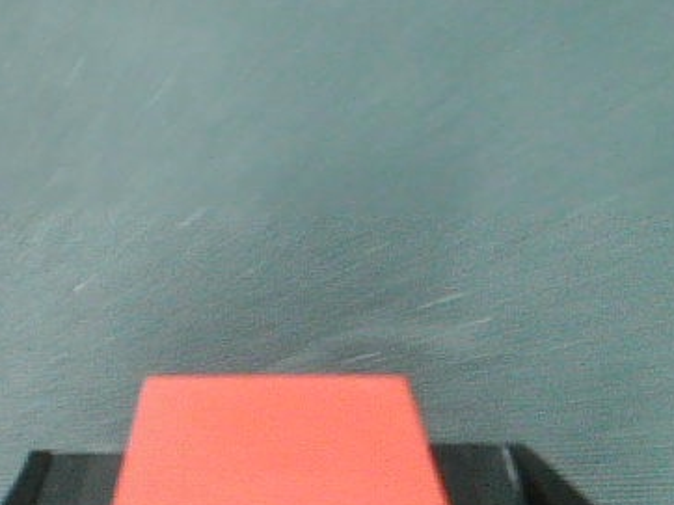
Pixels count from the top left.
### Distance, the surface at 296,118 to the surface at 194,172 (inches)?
1.5

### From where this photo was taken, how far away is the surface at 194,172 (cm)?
29.9

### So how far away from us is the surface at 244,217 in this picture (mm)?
292

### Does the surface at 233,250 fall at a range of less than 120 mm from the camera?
no

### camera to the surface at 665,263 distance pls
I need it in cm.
28.1

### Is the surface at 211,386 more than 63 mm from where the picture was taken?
yes

